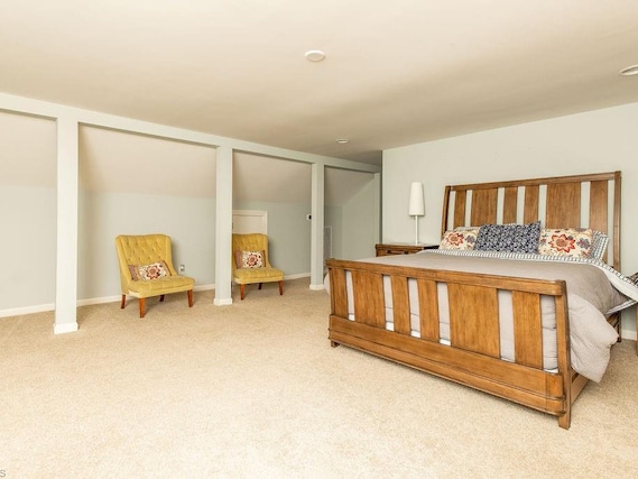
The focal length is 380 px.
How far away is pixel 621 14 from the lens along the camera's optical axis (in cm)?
202

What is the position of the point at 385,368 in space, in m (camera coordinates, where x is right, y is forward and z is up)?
(0.46, 2.65, -0.90)

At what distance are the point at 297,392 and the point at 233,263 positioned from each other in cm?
334

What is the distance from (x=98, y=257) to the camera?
4.66 meters

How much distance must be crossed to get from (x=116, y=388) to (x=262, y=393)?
0.91 meters

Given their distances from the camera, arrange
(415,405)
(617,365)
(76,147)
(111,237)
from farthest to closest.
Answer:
(111,237) → (76,147) → (617,365) → (415,405)

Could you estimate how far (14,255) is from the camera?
4.04m

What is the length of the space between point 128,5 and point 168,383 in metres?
2.17

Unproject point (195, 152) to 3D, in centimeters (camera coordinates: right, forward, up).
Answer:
(-156, 475, 111)

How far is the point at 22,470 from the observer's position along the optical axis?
152cm

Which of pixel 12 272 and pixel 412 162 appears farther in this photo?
pixel 412 162

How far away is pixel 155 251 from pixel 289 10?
12.0 feet

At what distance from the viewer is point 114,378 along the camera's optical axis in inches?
96.2

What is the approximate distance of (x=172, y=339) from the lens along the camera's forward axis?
3280mm

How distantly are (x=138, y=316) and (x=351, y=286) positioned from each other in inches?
98.9

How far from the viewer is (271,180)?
19.3ft

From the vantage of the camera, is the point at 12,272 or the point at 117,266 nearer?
the point at 12,272

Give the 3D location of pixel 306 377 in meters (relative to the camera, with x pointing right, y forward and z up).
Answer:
(-0.08, 2.48, -0.91)

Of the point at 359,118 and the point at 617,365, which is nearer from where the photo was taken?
the point at 617,365

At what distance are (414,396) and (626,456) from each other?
37.8 inches

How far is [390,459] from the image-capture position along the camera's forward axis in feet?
5.37

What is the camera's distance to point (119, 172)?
449 centimetres

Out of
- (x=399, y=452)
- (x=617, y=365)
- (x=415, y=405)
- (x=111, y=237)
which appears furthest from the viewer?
(x=111, y=237)
